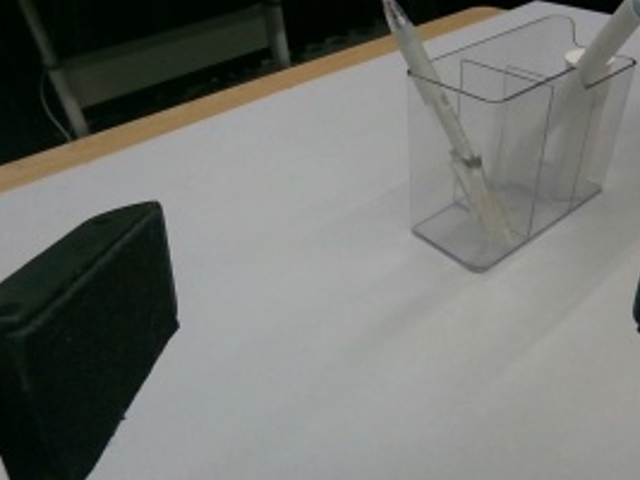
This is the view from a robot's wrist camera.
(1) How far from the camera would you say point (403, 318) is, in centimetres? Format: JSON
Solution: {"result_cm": 27.0}
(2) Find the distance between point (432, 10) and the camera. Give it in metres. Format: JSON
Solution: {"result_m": 1.598}
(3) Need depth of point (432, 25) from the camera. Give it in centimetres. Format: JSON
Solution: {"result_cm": 71.6}
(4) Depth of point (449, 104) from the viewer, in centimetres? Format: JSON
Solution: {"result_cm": 24.8}
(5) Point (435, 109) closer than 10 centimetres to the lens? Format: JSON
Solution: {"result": false}
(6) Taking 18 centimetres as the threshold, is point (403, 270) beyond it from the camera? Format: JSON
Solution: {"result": true}
